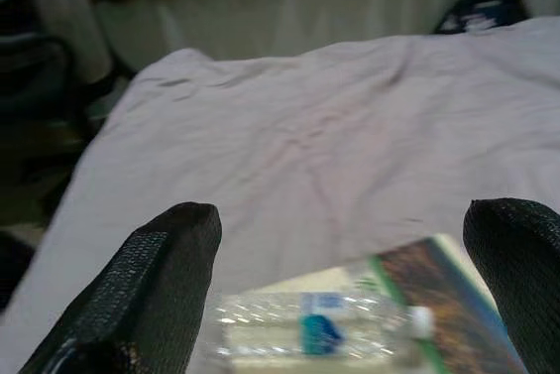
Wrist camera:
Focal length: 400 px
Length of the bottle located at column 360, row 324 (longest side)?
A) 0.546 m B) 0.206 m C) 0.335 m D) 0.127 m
B)
